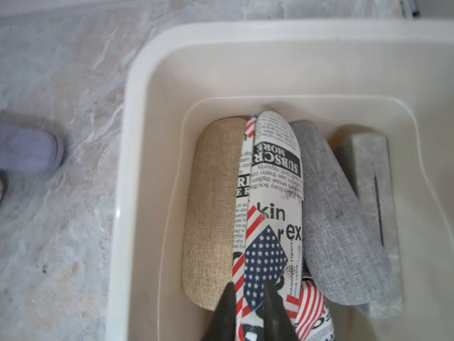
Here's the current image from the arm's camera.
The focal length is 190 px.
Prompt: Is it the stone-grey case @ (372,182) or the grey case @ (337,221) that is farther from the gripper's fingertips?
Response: stone-grey case

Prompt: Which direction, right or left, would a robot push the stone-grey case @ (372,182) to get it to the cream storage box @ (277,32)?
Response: left

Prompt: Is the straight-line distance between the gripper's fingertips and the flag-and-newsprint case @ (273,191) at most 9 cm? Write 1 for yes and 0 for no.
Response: 1

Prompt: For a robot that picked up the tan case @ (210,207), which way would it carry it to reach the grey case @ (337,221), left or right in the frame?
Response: right

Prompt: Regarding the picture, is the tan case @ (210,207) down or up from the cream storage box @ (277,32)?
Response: down

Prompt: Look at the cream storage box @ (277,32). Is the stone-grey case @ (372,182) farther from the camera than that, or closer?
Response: farther

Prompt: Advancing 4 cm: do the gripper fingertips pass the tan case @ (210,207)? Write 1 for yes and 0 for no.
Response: 0

